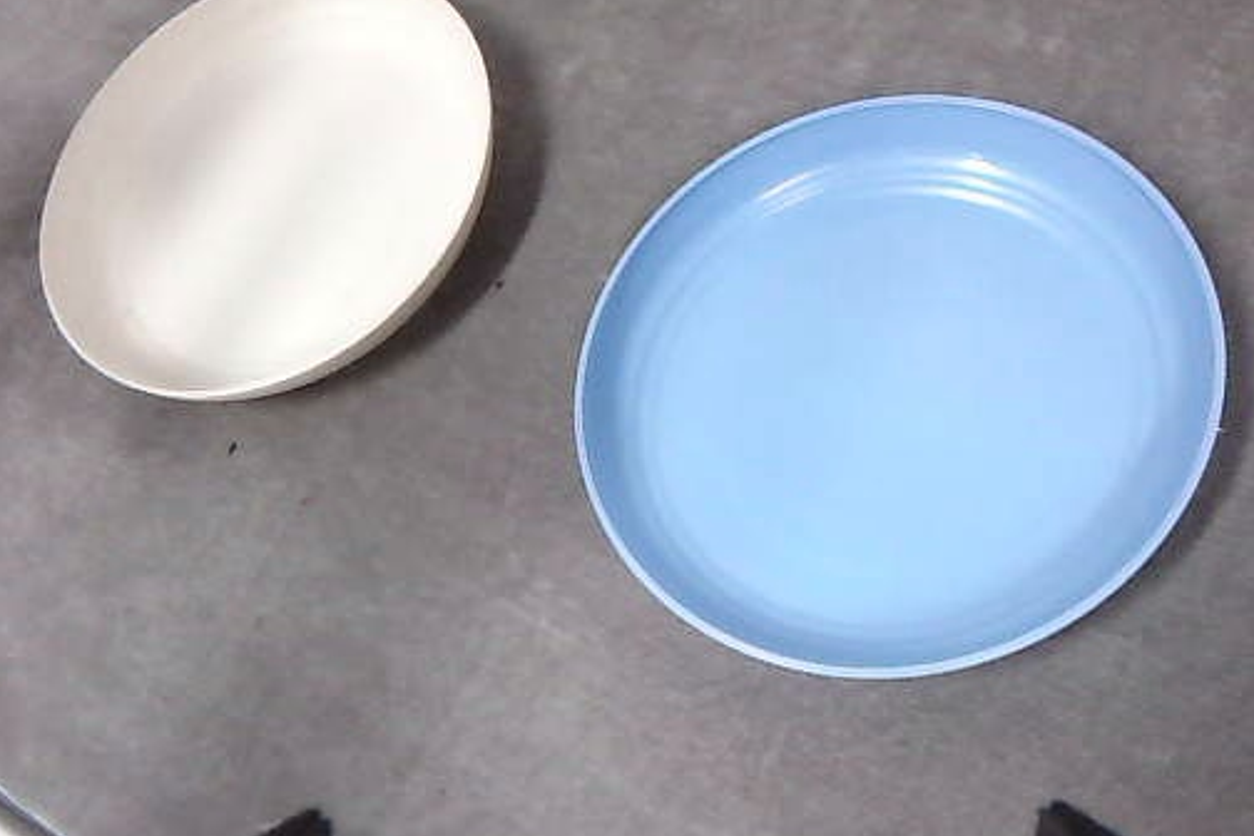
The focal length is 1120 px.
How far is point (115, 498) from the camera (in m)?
0.444
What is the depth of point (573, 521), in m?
0.390
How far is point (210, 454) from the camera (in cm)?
44.0
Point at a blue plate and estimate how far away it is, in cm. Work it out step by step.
Location: (906, 381)
Opposite edges: (575, 386), (1225, 386)
Span in pixels = 1225 - 575 = 650 px
True span ≈ 20.0 cm
Distance = focal length · true span / span in pixels = 1120 · 20.0 / 650 = 34.5 cm
